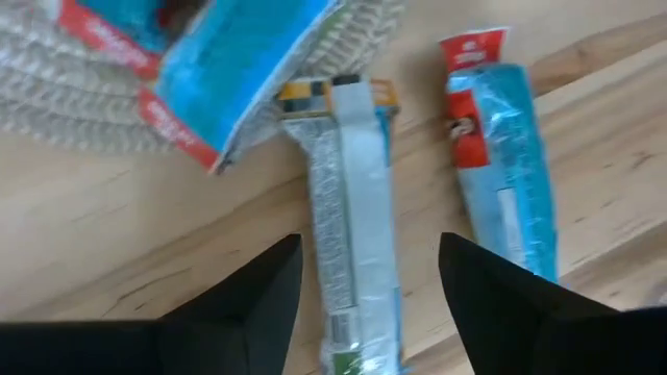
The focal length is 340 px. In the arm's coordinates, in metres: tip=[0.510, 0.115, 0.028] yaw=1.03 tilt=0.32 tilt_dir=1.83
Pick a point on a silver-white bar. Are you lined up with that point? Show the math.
Silver-white bar: pixel (352, 225)
Where the gripper would land: (363, 239)
Offset right in the picture: about -0.003 m
Offset up in the picture: about 0.005 m
Picture right, in the arm's axes = (cos(yaw), sin(yaw)) = (cos(1.03), sin(1.03)) = (0.515, 0.857)
Picture up, in the arm's axes = (-sin(yaw), cos(yaw)) = (-0.857, 0.515)
Move = offset right * picture right + offset up * picture up = -0.003 * (0.515, 0.857) + 0.005 * (-0.857, 0.515) = (-0.006, 0.000) m
Goal = tip + move = (0.510, 0.115) + (-0.006, 0.000) = (0.504, 0.115) m
Length of the move = sqrt((-0.006)^2 + 0.000^2) = 0.006 m
Lined up (within 0.02 m)? 0.006 < 0.02, so yes
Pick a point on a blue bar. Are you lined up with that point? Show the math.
Blue bar: pixel (504, 166)
Where the gripper would land: (363, 239)
Offset right in the picture: about 0.053 m
Offset up in the picture: about 0.025 m
Picture right, in the arm's axes = (cos(yaw), sin(yaw)) = (cos(1.03), sin(1.03)) = (0.515, 0.857)
Picture up, in the arm's axes = (-sin(yaw), cos(yaw)) = (-0.857, 0.515)
Move = offset right * picture right + offset up * picture up = 0.053 * (0.515, 0.857) + 0.025 * (-0.857, 0.515) = (0.006, 0.058) m
Goal = tip + move = (0.510, 0.115) + (0.006, 0.058) = (0.516, 0.173) m
Length of the move = sqrt(0.006^2 + 0.058^2) = 0.058 m
Lined up (within 0.02 m)? 0.058 >= 0.02, so no
